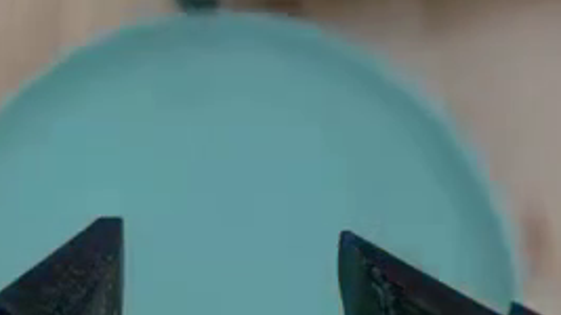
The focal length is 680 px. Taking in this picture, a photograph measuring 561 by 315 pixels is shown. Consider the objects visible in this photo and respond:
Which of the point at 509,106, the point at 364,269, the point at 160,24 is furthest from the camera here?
the point at 509,106

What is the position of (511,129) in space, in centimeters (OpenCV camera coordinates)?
(8.0, -1.1, 25.9)

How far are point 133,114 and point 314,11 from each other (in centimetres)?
7.7

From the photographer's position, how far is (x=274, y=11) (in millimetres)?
256

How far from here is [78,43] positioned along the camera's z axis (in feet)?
0.842

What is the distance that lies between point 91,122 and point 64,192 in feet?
0.091

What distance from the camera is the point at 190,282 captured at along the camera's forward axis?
0.248 meters

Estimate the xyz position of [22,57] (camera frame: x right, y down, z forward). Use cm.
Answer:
(-10.3, -4.0, 25.7)

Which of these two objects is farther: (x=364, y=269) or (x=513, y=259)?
(x=513, y=259)

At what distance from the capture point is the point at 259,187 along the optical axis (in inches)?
9.76

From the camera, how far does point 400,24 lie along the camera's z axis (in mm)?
258

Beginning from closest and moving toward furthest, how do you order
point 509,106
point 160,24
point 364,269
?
point 364,269
point 160,24
point 509,106

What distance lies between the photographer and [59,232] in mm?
243

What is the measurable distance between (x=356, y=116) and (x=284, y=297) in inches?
2.69

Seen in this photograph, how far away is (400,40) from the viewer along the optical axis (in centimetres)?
25.8

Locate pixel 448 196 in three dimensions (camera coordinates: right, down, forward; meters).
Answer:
(0.053, 0.012, 0.234)

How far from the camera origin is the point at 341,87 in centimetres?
23.6

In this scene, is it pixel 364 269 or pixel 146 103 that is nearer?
pixel 364 269

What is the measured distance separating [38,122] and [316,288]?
0.379ft

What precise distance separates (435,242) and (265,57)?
3.27 inches

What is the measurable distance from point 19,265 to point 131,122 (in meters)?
0.067

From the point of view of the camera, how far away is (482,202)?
23.1 centimetres
